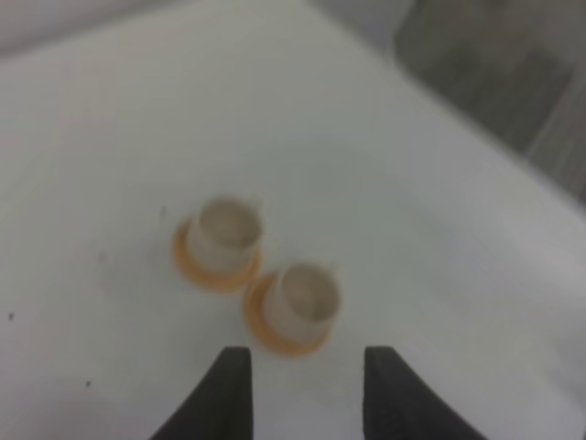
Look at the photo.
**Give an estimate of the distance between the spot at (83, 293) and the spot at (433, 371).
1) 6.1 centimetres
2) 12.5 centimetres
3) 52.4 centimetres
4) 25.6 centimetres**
4

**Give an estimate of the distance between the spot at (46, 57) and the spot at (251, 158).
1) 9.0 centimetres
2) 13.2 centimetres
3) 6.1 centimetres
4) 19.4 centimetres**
4

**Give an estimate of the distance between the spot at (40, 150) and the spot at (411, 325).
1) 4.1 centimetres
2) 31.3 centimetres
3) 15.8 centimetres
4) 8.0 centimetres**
2

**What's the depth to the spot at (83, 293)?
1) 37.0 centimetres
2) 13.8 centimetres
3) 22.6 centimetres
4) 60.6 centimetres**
1

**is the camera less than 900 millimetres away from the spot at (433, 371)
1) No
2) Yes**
2

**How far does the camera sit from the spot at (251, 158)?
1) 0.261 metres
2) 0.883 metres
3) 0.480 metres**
3

